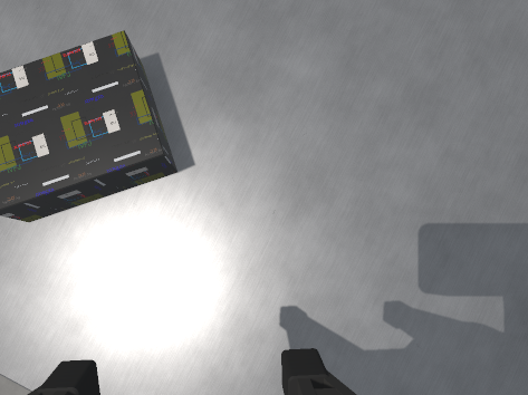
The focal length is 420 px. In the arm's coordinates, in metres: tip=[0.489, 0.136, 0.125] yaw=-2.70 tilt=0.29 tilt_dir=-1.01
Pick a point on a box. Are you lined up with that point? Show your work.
Box: pixel (65, 129)
Spot straight below the gripper: (230, 310)
Offset right in the picture ≈ -0.112 m
Offset up in the picture ≈ 0.142 m
Picture right, in the arm's axes = (cos(yaw), sin(yaw)) = (cos(-2.70), sin(-2.70)) = (-0.904, -0.427)
Picture up, in the arm's axes = (-sin(yaw), cos(yaw)) = (0.427, -0.904)
Move = offset right · picture right + offset up · picture up = -0.112 · (-0.904, -0.427) + 0.142 · (0.427, -0.904) = (0.162, -0.081) m
New position = tip + move = (0.489, 0.136) + (0.162, -0.081) = (0.651, 0.055) m
Distance to move = √(0.162² + (-0.081)²) = 0.181 m
Lined up (within 0.02 m)? 0.181 ≥ 0.02, so no
